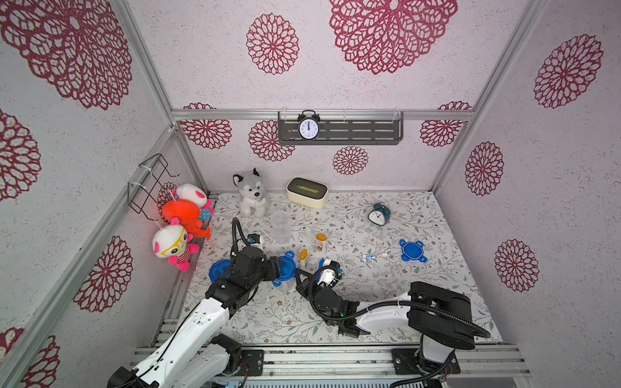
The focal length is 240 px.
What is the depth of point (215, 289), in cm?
56.3
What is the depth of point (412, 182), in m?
1.253
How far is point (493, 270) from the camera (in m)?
0.894
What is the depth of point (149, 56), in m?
0.801
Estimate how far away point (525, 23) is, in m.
0.724
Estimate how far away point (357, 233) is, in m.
1.086
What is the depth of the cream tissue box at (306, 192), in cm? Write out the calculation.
Opposite edges: (285, 187), (327, 197)
True size ~ 21.4 cm
Size in pixels = sqrt((327 - 285)**2 + (197 - 187)**2) = 43 px
Depth = focal length * true size / size in pixels = 240 * 21.4 / 43 = 119.4 cm
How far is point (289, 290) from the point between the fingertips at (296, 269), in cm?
14.8
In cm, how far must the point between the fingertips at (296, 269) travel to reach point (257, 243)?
17.1
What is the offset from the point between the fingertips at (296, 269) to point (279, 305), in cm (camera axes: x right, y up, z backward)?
-6.5, -14.7, -7.1
